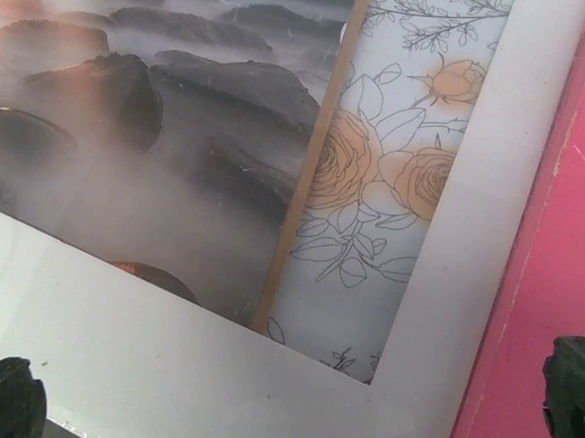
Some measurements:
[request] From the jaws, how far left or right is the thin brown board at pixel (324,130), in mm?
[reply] Right: 17 millimetres
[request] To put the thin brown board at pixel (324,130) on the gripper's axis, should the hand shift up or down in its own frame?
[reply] Up
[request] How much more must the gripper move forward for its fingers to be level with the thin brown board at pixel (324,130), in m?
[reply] Approx. 0.093 metres
